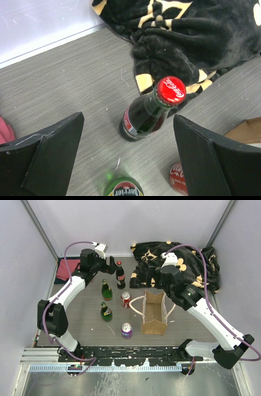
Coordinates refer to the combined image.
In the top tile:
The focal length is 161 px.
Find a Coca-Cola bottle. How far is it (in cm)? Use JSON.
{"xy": [150, 110], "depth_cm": 17.8}
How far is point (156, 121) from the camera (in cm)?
19.3
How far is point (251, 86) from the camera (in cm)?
45.9
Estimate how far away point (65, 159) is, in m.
0.11
